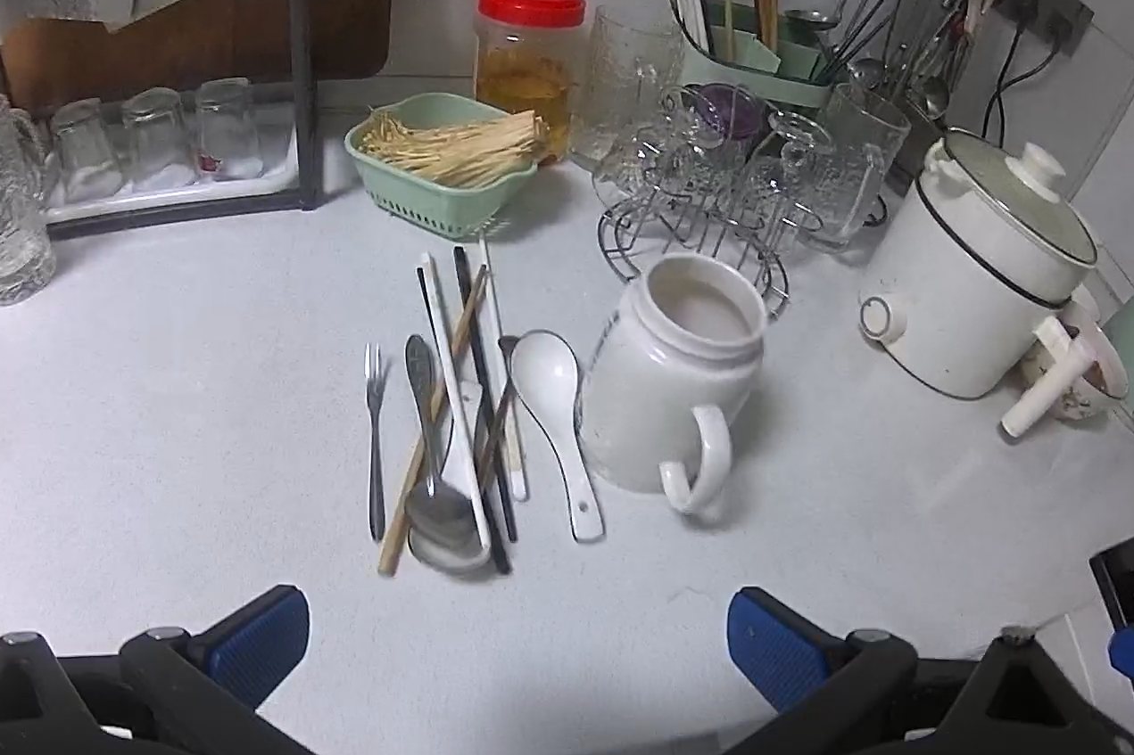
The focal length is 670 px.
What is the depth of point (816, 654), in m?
0.10
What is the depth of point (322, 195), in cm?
52.3
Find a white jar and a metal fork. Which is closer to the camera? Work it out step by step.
White jar: at (672, 375), depth ~ 31.8 cm
Metal fork: at (375, 375), depth ~ 41.9 cm
Comparison: 31.8 < 41.9
Closer to the camera: white jar
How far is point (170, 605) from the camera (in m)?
0.31
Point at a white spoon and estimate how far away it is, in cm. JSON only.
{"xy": [543, 363], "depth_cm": 42.3}
